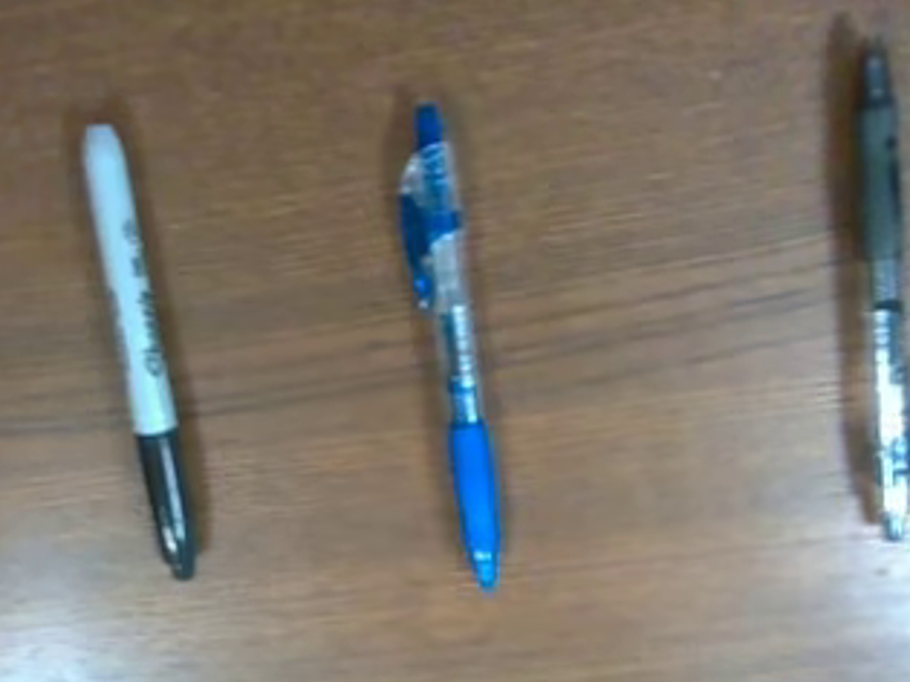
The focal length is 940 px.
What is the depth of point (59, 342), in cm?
27.7
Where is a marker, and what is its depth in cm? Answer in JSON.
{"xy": [140, 339], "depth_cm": 26.6}
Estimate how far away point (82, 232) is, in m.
0.266
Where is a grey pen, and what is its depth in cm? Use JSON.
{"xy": [888, 281], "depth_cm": 25.6}
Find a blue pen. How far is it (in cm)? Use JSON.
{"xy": [449, 339], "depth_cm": 26.6}
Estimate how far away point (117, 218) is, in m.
0.257
